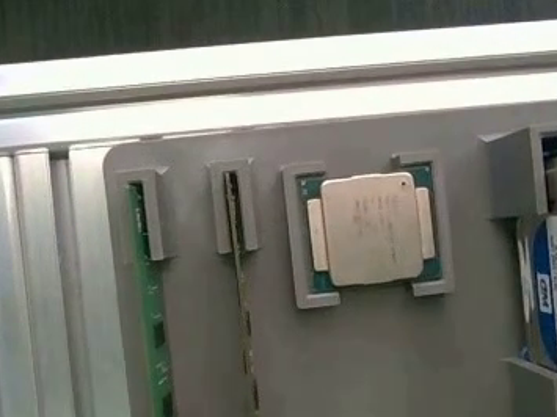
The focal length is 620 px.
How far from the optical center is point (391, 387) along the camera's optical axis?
0.845 feet

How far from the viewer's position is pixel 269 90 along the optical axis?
10.87 inches

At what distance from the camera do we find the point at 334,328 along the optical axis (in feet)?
0.842

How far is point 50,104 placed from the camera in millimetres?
269

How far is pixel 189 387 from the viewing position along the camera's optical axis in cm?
25.2

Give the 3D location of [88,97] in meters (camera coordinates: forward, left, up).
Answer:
(0.268, 0.082, 0.047)

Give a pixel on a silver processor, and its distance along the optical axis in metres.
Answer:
(372,228), 0.247 metres

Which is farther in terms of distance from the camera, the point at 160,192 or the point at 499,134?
the point at 499,134

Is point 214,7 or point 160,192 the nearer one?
point 160,192

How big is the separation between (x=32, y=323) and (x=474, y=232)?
0.630 ft

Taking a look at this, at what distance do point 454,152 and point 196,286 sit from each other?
0.402ft

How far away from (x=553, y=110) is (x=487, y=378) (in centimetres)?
11.9

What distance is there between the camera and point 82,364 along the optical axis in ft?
0.844

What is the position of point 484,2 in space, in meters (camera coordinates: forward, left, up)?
(1.182, -0.381, 0.381)

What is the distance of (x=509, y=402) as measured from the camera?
0.857 feet

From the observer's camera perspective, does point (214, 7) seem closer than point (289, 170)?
No

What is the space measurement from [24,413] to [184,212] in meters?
0.110

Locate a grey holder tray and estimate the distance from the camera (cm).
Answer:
(388, 387), 25.7 cm

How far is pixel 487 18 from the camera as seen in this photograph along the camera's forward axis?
3.870 ft
